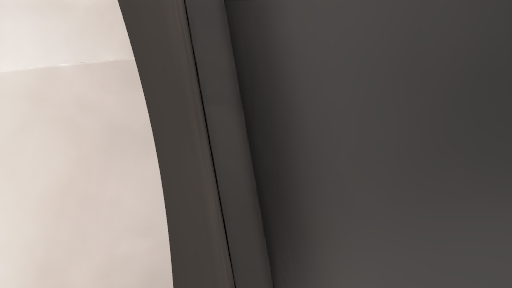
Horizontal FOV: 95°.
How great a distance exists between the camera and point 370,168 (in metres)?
0.119

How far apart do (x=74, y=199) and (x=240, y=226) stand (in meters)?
0.516

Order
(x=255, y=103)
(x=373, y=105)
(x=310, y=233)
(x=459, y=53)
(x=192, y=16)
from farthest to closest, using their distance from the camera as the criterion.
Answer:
(x=192, y=16) → (x=255, y=103) → (x=310, y=233) → (x=373, y=105) → (x=459, y=53)

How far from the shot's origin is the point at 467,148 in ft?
0.237

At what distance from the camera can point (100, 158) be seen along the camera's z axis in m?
0.679

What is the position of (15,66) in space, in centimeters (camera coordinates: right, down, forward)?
(-89.9, -29.0, 88.0)

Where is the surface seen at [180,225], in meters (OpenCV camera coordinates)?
(-0.007, 0.008, 0.023)

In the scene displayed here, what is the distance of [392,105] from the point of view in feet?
0.321

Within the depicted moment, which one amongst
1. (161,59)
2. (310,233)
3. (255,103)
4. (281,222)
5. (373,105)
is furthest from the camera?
(255,103)

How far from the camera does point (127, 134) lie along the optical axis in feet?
2.273

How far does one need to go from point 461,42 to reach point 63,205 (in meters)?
0.868

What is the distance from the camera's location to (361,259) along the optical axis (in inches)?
5.60

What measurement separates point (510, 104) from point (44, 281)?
0.963m

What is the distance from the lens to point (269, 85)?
0.269 m

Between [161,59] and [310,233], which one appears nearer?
[161,59]

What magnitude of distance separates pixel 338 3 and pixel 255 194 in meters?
0.410

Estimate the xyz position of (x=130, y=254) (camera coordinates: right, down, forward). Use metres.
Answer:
(-0.370, 0.326, 0.693)

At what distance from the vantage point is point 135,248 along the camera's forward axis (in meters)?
0.696

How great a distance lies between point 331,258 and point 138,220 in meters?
0.669

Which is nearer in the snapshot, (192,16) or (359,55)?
(359,55)

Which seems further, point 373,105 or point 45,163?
point 45,163

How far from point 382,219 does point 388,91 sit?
0.063 meters

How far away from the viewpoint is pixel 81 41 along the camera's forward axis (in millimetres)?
921
